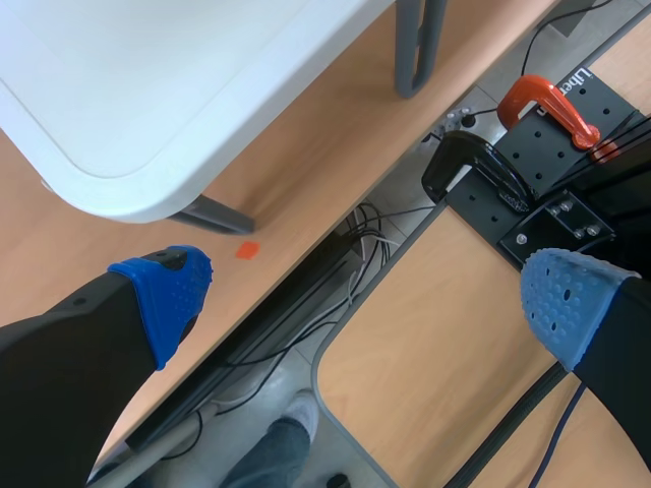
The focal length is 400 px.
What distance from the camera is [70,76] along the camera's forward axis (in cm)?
22.9

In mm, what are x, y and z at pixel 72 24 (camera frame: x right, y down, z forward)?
(-151, -134, 232)

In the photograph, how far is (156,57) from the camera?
227mm

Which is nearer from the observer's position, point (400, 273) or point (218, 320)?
point (400, 273)

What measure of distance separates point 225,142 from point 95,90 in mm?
81

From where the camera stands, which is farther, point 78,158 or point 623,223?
point 623,223

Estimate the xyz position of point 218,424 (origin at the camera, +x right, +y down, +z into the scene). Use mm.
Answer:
(-324, 504, 1161)

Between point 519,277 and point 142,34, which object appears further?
point 519,277

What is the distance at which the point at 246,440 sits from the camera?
3.766 ft

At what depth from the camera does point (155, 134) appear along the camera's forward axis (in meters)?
0.23

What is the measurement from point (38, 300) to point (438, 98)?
530 mm

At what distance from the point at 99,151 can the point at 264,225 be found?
0.23 meters

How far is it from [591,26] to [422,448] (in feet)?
4.35

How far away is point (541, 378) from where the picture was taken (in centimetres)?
37.7

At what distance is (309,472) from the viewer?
1.12m

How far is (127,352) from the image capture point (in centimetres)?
8.4

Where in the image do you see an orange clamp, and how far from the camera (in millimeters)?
(549, 101), 385 millimeters

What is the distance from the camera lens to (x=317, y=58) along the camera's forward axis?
0.23 m
